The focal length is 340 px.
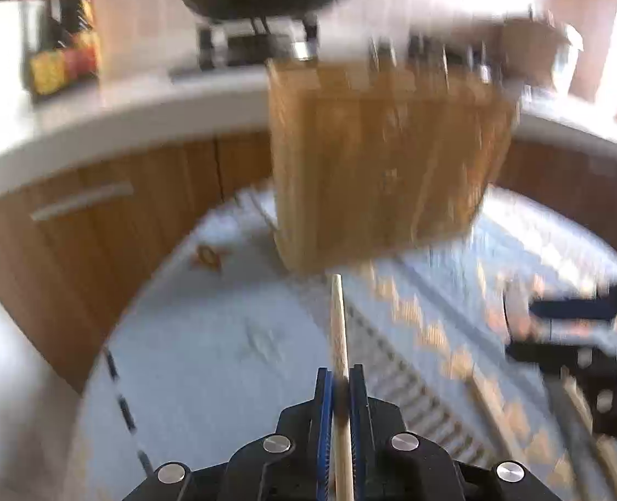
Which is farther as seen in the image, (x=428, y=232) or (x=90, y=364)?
(x=90, y=364)

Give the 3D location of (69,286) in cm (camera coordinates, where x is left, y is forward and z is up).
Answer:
(33.3, 38.2, -3.7)

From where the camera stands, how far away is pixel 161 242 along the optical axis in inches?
15.47

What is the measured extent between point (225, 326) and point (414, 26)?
100.4 centimetres

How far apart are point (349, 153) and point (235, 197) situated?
0.704 ft

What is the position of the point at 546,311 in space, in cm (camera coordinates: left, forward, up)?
(-12.1, 13.9, -2.8)

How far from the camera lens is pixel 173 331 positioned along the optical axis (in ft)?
0.716

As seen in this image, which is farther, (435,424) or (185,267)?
(185,267)

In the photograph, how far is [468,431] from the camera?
0.163 metres

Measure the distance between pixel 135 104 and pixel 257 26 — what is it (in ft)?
1.116

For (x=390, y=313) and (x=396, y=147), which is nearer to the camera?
(x=396, y=147)

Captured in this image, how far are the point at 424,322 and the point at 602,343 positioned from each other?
0.178 m

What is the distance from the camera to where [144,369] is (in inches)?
7.65

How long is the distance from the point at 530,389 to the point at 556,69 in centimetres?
101.9

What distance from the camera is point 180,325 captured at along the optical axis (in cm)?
22.2

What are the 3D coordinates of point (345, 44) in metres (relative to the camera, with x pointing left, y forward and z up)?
(-0.072, 0.698, 0.499)

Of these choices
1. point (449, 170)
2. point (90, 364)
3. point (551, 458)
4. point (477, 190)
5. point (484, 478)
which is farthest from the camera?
point (90, 364)

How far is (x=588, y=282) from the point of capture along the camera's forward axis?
259 mm

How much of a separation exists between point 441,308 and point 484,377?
0.207ft

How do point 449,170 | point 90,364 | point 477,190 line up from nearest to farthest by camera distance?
1. point 449,170
2. point 477,190
3. point 90,364

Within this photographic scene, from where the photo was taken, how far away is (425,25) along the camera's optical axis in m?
0.817

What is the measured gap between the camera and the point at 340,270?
10.30 inches

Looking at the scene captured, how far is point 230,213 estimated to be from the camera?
328 mm
